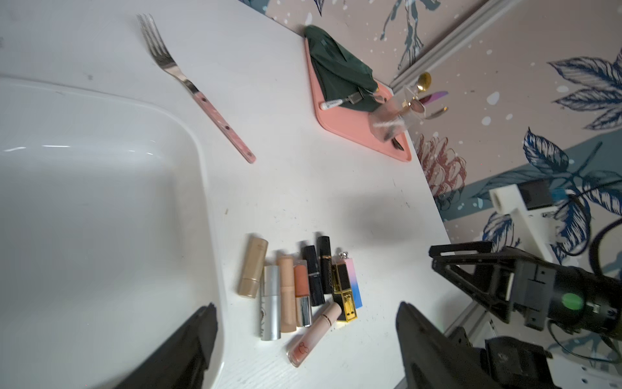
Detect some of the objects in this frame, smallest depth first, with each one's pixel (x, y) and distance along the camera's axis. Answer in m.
1. silver lipstick tube: [270, 323]; 0.245 m
2. beige lipstick tube: [249, 284]; 0.247 m
3. pink lip gloss tube: [299, 351]; 0.256 m
4. beige lipstick tube: [285, 263]; 0.285 m
5. fork with pink handle: [157, 49]; 0.291 m
6. black lipstick tube: [317, 299]; 0.298 m
7. gold black lipstick: [342, 295]; 0.319 m
8. black lipstick tube: [323, 242]; 0.338 m
9. clear plastic cup: [400, 113]; 0.544 m
10. pink tray: [352, 125]; 0.545 m
11. gold spoon: [423, 82]; 0.562 m
12. dark green cloth: [339, 74]; 0.578 m

